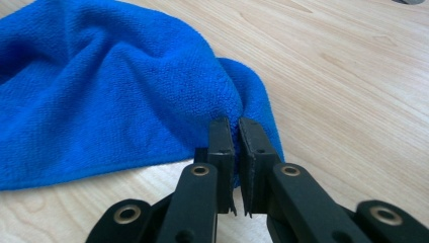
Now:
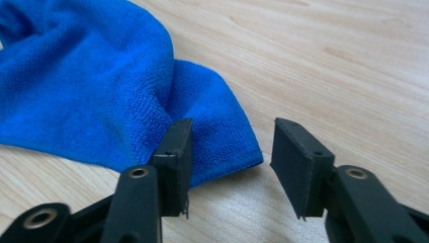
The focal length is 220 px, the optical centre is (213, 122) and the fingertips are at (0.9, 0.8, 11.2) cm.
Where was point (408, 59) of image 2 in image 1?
[388, 73]
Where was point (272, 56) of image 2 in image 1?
[274, 54]
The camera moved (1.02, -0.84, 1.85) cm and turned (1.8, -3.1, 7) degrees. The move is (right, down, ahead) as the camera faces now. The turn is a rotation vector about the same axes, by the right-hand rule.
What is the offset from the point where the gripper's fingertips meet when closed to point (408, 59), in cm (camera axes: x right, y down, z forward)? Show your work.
In image 1: (388, 73)
Lens distortion: small
With the camera's turn undone = (388, 73) rotated by (-1.8, 3.1, -7) degrees = (399, 56)
Disparity in x = 399 - 408 = -9 px, too small to triangulate
Estimated depth: about 16.1 cm
Right of the camera = (x - centre x) * depth / focal length = (408 - 213) * 16.1 / 220 = 14.3 cm
Down from the camera = (y - centre y) * depth / focal length = (59 - 122) * 16.1 / 220 = -4.6 cm
From the fingertips = (right, down, depth) - fingertips = (14.3, -4.6, 16.1) - (0.9, 0.8, 11.2) = (13.4, -5.4, 4.9) cm
Would closing now pinch that exact spot? no
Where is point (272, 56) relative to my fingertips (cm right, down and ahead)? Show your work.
In image 1: (274, 54)
Lens distortion: small
With the camera's turn undone = (274, 54) rotated by (-1.8, 3.1, -7) degrees = (278, 53)
Disparity in x = 278 - 272 = 6 px, too small to triangulate
Estimated depth: about 17.6 cm
Right of the camera = (x - centre x) * depth / focal length = (272 - 213) * 17.6 / 220 = 4.7 cm
Down from the camera = (y - centre y) * depth / focal length = (56 - 122) * 17.6 / 220 = -5.3 cm
From the fingertips = (right, down, depth) - fingertips = (4.7, -5.3, 17.6) - (0.9, 0.8, 11.2) = (3.8, -6.1, 6.4) cm
Would closing now pinch that exact spot? no
